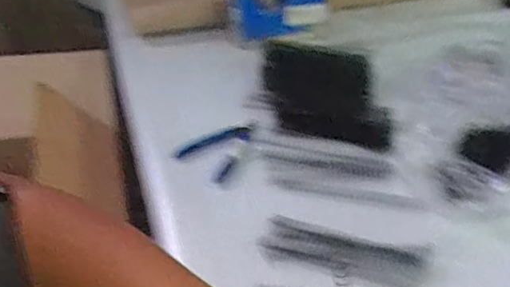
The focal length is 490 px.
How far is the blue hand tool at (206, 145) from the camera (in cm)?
59.8
